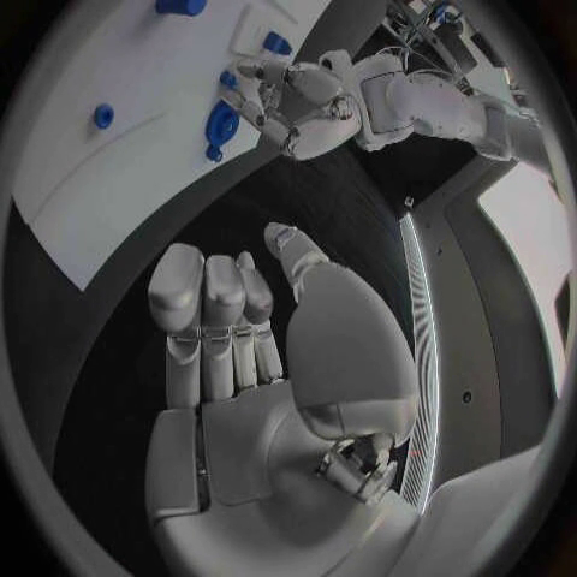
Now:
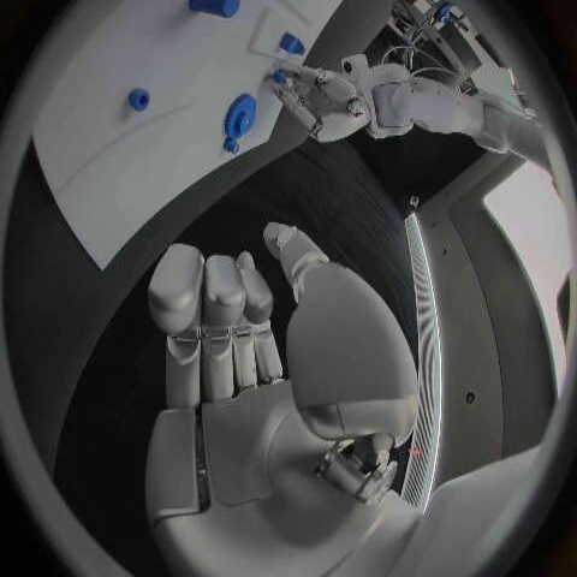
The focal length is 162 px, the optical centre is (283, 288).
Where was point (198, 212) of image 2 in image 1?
[185, 221]
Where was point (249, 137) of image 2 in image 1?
[233, 144]
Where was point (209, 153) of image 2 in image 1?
[191, 162]
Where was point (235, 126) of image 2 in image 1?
[216, 133]
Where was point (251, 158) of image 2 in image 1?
[240, 162]
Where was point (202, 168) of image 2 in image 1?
[184, 179]
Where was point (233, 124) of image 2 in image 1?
[215, 131]
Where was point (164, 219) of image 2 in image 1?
[148, 232]
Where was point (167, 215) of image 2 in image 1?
[151, 228]
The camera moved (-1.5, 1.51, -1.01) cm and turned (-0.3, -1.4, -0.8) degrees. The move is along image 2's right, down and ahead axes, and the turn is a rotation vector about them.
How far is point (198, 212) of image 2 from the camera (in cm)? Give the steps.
Match in image 1: (185, 221)
Lens distortion: too large to triangulate
Depth by eye ~ 29.5 cm
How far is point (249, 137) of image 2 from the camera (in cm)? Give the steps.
Match in image 1: (233, 144)
Lens distortion: too large to triangulate
Depth by eye ~ 26.5 cm
